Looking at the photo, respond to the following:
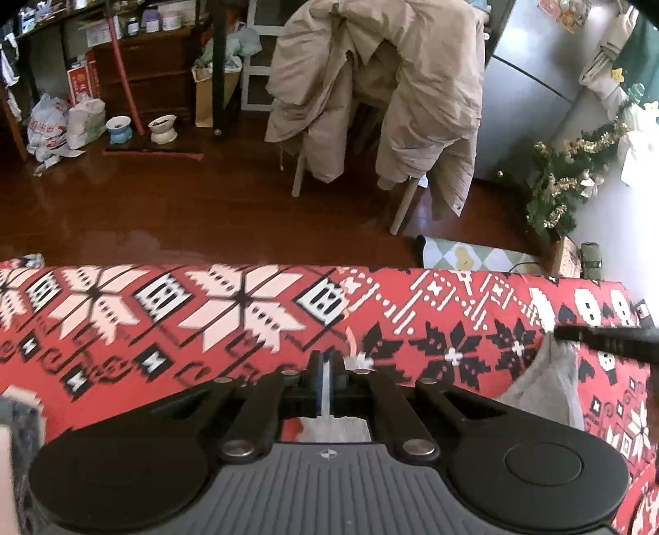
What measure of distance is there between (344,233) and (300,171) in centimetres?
24.7

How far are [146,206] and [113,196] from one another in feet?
0.59

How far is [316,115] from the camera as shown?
66.8 cm

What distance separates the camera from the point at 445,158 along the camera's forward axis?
0.75 m

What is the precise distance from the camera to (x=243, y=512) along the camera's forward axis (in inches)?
1.54

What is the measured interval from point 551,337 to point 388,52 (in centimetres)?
62.4

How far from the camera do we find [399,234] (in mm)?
1016

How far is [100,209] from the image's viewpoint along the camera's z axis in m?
0.87

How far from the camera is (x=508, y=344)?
0.25 meters

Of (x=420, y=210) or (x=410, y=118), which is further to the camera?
(x=420, y=210)

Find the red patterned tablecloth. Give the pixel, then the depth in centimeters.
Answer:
(247, 312), 22.3 centimeters

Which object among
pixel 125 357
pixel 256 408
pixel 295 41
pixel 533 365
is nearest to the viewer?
pixel 256 408

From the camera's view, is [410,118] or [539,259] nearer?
[410,118]

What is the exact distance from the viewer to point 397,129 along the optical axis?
62.5 cm

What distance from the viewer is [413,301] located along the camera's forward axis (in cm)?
25.9

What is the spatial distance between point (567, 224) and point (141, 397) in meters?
1.51

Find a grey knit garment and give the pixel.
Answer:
(543,386)

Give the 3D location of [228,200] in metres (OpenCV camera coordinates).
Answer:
(-0.343, -0.296, 0.976)

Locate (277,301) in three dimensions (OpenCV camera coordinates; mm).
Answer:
(-40, 11, 233)
